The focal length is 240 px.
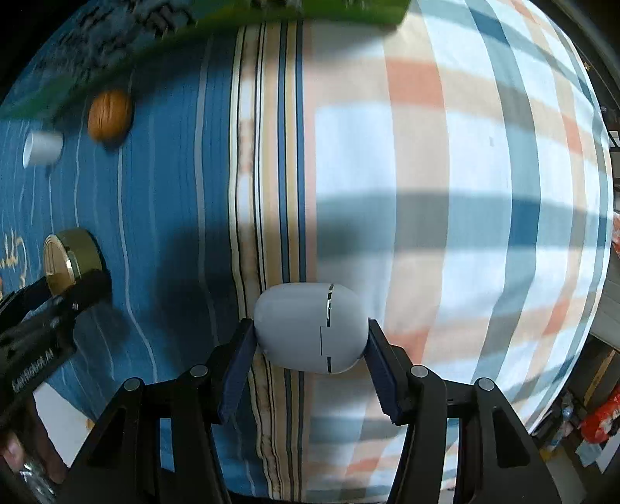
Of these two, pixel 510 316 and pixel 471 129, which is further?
pixel 510 316

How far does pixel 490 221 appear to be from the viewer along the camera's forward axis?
9.3cm

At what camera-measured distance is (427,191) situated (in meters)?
0.094

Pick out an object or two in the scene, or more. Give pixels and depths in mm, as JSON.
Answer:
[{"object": "plaid cloth", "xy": [465, 174], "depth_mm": 89}, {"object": "white egg-shaped case", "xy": [310, 325], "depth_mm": 94}]

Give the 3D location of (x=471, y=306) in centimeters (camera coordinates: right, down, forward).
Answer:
(8.7, 2.3, 10.4)

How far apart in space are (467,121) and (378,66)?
5.0cm

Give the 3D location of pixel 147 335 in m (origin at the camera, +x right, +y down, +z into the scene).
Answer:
(-0.109, 0.050, 0.129)

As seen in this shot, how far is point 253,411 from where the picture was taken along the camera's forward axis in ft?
0.449

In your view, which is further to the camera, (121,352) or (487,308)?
(121,352)

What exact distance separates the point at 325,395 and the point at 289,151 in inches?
5.26

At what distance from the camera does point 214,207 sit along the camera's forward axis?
106 mm

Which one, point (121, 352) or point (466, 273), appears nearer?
point (466, 273)

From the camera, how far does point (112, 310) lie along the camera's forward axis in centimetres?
12.8

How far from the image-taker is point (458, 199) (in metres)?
0.093

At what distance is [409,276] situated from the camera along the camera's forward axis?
4.09 inches

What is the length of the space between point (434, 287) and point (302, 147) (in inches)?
3.50

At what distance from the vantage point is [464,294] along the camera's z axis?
10.3 centimetres
